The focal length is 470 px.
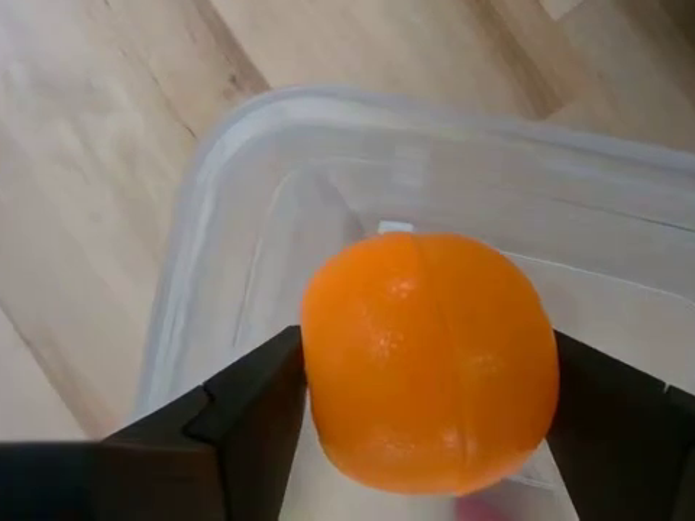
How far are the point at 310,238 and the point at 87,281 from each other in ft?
0.299

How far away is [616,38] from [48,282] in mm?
231

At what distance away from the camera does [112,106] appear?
18.5 centimetres

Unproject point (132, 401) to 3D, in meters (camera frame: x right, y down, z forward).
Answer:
(-0.084, 0.056, 0.191)

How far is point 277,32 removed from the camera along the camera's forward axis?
173mm

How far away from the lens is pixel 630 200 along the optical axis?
0.510 ft

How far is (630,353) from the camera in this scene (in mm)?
158

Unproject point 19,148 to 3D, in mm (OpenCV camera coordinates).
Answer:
(-128, -44, 192)

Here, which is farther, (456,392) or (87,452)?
(456,392)

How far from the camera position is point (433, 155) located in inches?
6.55

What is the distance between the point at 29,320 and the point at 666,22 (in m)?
0.262

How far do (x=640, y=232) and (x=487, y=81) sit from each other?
0.246 feet

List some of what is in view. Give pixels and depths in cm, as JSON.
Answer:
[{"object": "orange ball", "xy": [426, 361], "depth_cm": 7.7}]

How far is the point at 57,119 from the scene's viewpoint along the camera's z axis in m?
0.189

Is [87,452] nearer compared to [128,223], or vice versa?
[87,452]

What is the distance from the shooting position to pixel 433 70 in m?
0.165

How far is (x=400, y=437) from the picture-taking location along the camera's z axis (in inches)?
3.07

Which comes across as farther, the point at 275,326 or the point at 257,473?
the point at 275,326
